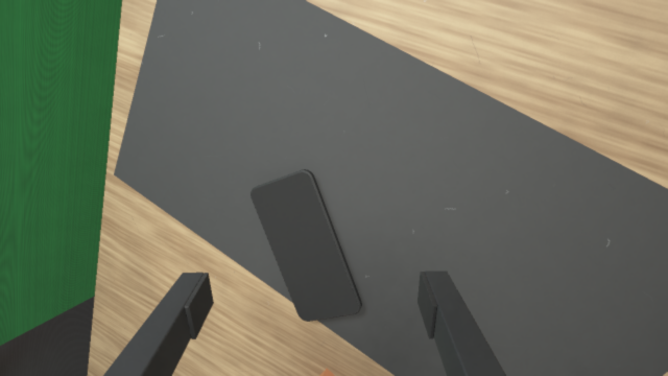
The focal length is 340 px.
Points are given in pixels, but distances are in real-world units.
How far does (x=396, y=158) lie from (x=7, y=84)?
0.575 metres

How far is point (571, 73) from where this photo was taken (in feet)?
0.842

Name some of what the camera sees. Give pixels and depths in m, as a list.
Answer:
- phone (306, 247): 0.358 m

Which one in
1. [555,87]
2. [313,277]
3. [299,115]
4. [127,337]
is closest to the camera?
[555,87]

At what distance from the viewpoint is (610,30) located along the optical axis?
0.799ft

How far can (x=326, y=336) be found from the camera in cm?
38.6

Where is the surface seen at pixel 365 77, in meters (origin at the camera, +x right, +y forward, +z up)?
(0.028, 0.307, 0.099)

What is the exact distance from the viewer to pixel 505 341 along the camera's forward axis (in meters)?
0.318

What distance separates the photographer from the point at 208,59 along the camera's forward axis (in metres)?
0.356

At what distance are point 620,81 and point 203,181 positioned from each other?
39.3cm

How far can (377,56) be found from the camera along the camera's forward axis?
0.299 metres

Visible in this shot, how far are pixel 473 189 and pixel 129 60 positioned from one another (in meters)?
0.394

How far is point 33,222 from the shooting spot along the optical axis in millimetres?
613

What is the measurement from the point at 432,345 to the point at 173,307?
11.77 inches

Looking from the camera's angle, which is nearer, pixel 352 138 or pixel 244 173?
pixel 352 138

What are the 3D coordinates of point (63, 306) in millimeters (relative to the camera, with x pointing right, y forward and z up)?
(-587, 743, -257)

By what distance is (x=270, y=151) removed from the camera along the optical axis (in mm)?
356
